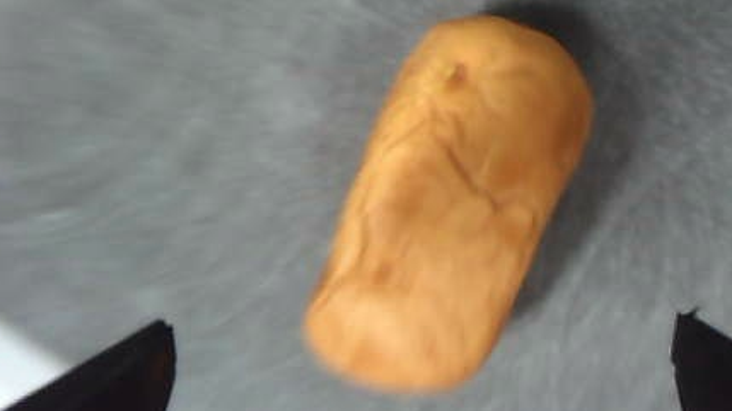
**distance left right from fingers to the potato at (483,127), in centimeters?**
right 1.2 cm

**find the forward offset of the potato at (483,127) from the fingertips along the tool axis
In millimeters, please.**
about 52 mm

